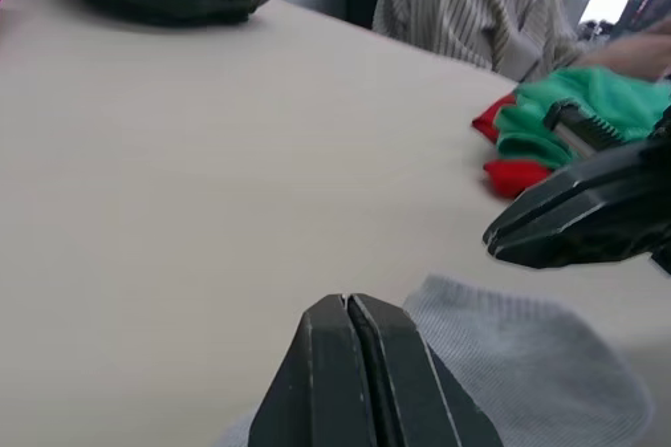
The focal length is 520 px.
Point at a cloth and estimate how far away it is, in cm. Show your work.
Location: (482, 7)
Edge pixels: (375, 13), (562, 13)
Size in pixels = 562 - 375 = 187 px
Physical size ≈ 32.2 cm
Distance = focal length × physical size / size in pixels = 520 × 32.2 / 187 = 89.5 cm
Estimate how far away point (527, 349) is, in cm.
20.7
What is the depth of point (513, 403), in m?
0.185
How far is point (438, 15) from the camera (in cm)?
92.5
